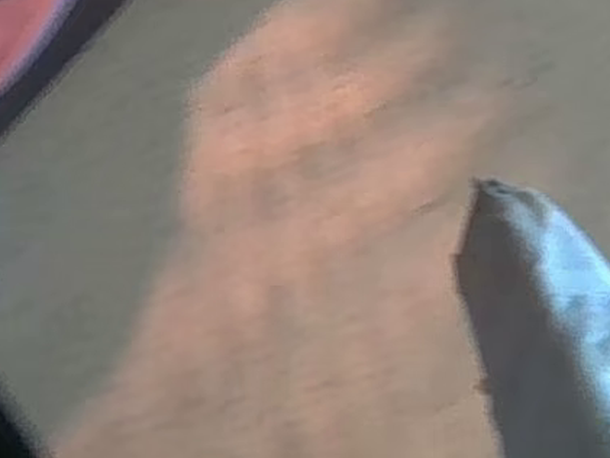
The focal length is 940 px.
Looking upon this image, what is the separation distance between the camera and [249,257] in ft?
0.962

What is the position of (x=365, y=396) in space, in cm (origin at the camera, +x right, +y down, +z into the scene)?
(1.7, 5.0, 28.8)

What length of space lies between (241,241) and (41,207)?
0.076 metres

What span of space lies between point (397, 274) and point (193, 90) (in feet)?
0.275

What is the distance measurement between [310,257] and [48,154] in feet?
0.323

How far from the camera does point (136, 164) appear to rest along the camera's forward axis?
302 millimetres

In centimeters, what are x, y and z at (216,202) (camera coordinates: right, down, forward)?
(-2.9, -0.8, 29.4)

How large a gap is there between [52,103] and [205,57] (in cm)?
5.8

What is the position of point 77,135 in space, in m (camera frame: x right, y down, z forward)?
(-0.077, -0.031, 0.307)

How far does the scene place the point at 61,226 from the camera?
1.032ft

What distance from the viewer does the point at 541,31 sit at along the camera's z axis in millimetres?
259

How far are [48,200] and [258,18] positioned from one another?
9.7 centimetres

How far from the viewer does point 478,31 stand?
0.264m

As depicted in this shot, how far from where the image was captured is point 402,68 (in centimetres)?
27.1

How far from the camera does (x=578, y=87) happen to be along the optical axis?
0.846ft

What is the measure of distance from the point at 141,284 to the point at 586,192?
0.137m

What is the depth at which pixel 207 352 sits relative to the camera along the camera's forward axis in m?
0.302

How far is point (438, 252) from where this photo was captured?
0.275 m
